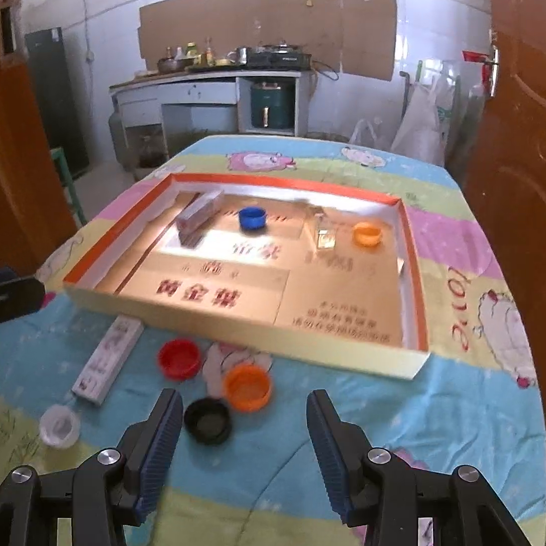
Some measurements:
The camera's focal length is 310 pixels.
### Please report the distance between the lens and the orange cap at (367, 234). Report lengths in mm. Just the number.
304

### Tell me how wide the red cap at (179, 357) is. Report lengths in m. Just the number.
0.032

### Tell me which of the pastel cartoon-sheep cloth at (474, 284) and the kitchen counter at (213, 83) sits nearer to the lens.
pastel cartoon-sheep cloth

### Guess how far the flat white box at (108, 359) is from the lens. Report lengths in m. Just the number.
0.213

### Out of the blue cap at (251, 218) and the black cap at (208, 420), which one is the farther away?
blue cap

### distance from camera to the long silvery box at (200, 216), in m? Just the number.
0.331

